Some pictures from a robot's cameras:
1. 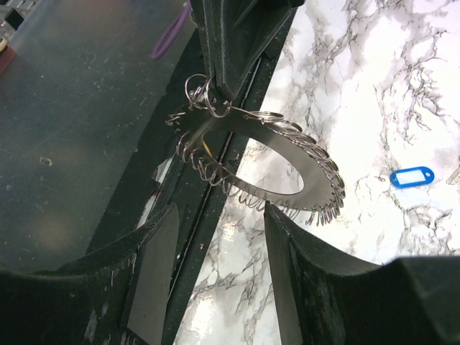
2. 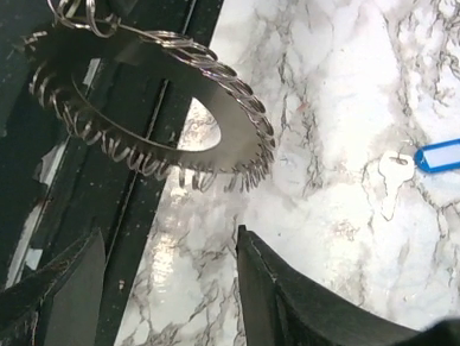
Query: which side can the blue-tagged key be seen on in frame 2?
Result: right
